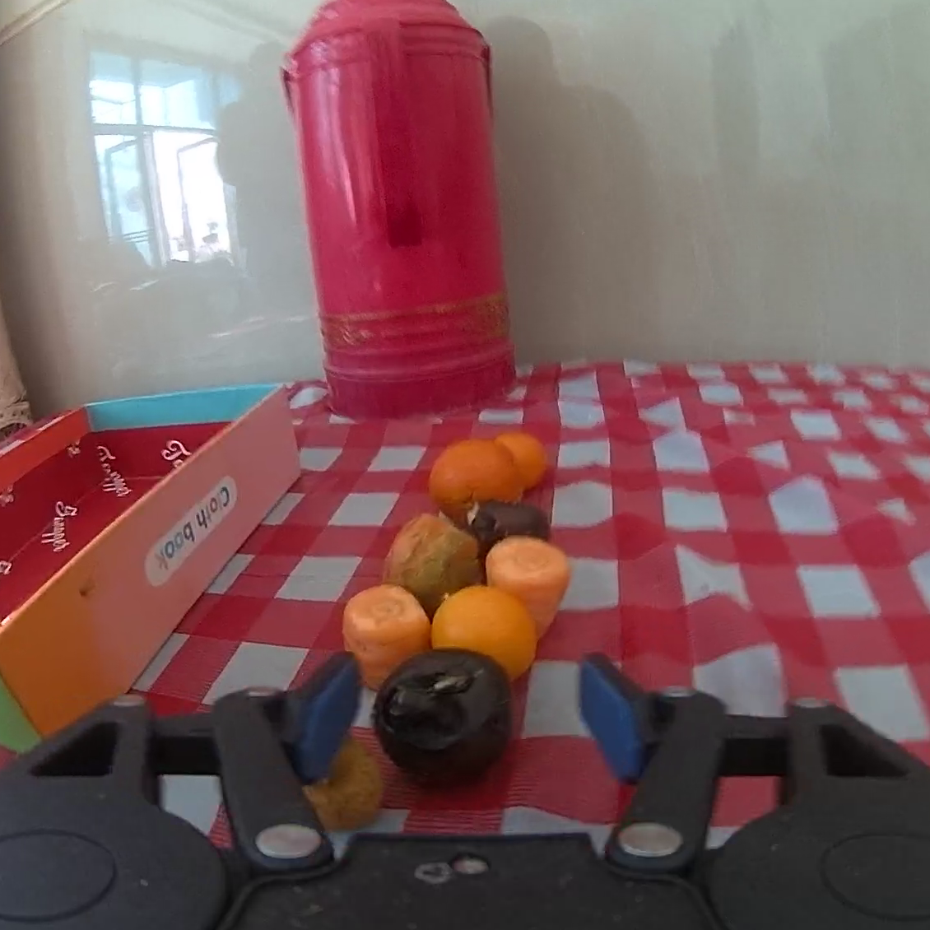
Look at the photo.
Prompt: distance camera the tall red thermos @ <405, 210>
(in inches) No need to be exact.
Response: 14 in

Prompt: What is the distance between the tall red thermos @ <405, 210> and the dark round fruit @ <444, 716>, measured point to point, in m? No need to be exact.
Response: 0.32 m

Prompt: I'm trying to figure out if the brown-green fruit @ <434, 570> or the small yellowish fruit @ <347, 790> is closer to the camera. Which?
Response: the small yellowish fruit

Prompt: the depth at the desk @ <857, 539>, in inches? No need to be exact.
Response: 10 in

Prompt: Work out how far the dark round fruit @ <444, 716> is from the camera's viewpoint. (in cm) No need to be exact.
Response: 15 cm

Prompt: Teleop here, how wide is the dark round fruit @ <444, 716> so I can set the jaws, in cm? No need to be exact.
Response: 4 cm

